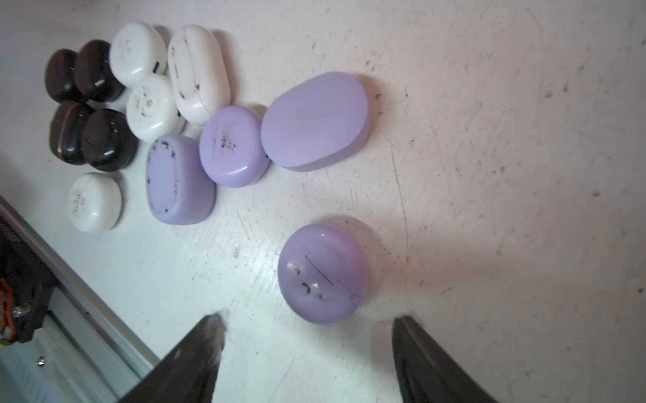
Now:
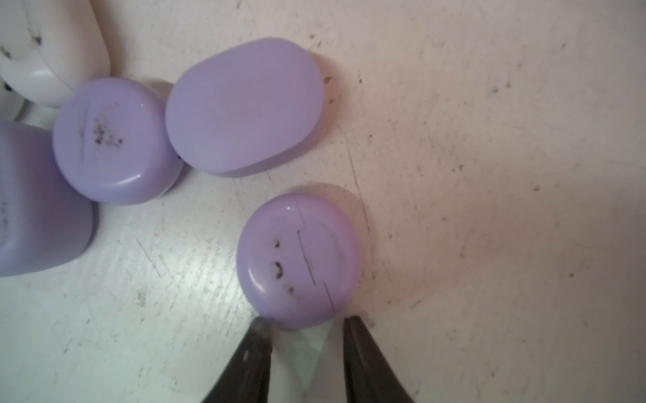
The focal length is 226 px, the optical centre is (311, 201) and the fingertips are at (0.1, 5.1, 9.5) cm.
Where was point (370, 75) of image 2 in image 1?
[416, 90]
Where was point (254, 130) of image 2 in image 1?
[315, 138]
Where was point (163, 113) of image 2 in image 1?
[259, 127]
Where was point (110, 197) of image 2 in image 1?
[225, 181]
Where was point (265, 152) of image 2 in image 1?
[322, 153]
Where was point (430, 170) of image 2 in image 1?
[469, 171]
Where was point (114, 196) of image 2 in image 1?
[227, 181]
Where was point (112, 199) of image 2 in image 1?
[226, 183]
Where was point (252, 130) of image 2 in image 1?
[314, 138]
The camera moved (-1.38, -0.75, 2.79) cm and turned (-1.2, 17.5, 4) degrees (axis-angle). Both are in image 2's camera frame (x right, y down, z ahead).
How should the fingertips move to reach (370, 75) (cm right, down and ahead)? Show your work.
In image 1: (416, 90)
Lens distortion: small
Without the rotation = (416, 90) rotated by (1.2, -17.5, -4) degrees = (334, 89)
Parallax in x = 334 − 370 = -36 px
Pixels from centre = 334 − 311 = 23 px
Depth = (focal length × move right − pixels from centre × move ahead) / parallax = (226 × (-1.38) − 23 × 2.79) / (-36) = (-311.88 − 64.17) / (-36) = -376.05 / (-36) = 10.4 cm
Right of the camera ≈ 2.7 cm
Down from the camera ≈ -5.4 cm
From the fingertips = (right, down, depth) − fingertips = (2.7, -5.4, 10.4) − (0.1, 5.1, 9.5) = (2.6, -10.5, 0.9) cm
Would the fingertips close on that exact spot? no
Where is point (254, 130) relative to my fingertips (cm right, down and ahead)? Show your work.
In image 1: (315, 138)
Lens distortion: small
Without the rotation = (315, 138) rotated by (1.2, -17.5, -4) degrees = (239, 132)
Parallax in x = 239 − 254 = -15 px
Pixels from centre = 239 − 311 = -72 px
Depth = (focal length × move right − pixels from centre × move ahead) / parallax = (226 × (-1.38) − (-72) × 2.79) / (-15) = (-311.88 − (-200.88)) / (-15) = -111 / (-15) = 7.4 cm
Right of the camera ≈ -1.9 cm
Down from the camera ≈ -2.1 cm
From the fingertips = (right, down, depth) − fingertips = (-1.9, -2.1, 7.4) − (0.1, 5.1, 9.5) = (-2.0, -7.2, -2.1) cm
Would the fingertips close on that exact spot? no
